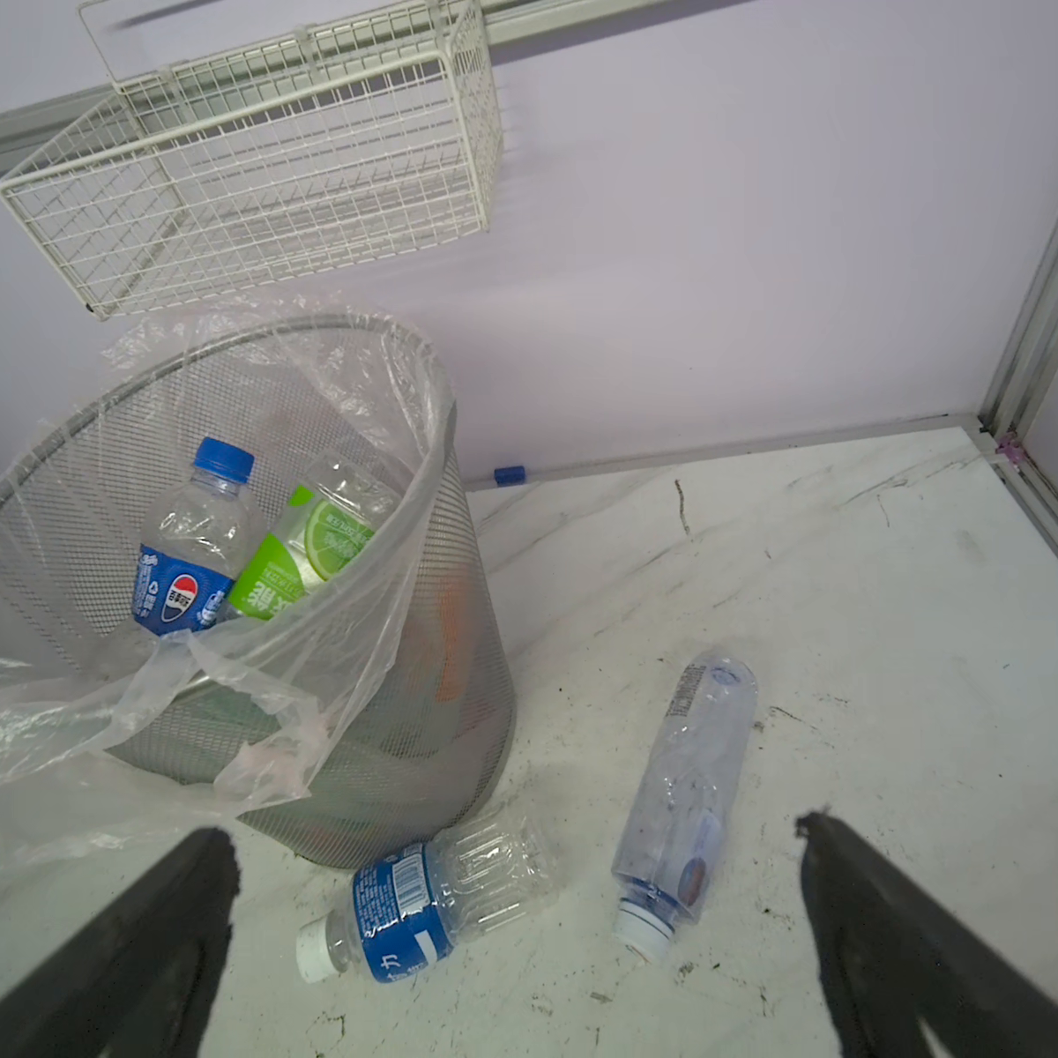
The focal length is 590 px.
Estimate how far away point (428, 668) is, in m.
0.31
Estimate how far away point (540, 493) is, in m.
0.64
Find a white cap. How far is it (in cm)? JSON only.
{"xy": [639, 931], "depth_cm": 33.7}
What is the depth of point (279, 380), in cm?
40.1
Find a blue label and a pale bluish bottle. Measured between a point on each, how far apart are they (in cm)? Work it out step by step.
Blue label: at (398, 916), depth ≈ 34.8 cm
Pale bluish bottle: at (687, 795), depth ≈ 37.3 cm
Gap across the image ≈ 18.5 cm
Depth gap = 37.3 - 34.8 = 2.5 cm
Distance = sqrt(gap across the image^2 + depth gap^2) = sqrt(18.5^2 + 2.5^2) = 18.7 cm
